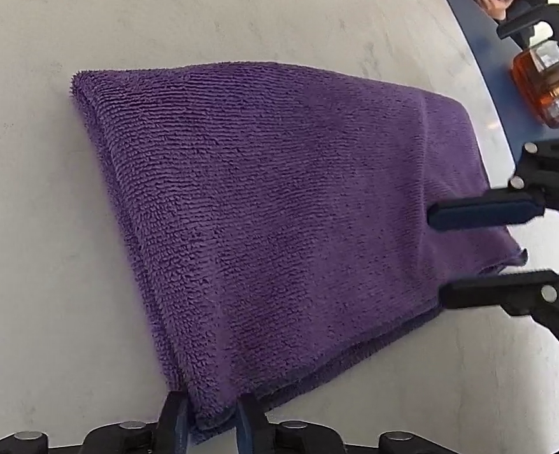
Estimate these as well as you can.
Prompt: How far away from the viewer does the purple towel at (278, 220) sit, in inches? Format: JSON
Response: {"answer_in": 8.1}

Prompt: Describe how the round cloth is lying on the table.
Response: The cloth isn't round; it's folded into a shape with straight edges and corners.

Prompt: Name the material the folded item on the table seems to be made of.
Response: terry cloth

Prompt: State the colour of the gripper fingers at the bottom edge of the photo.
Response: black

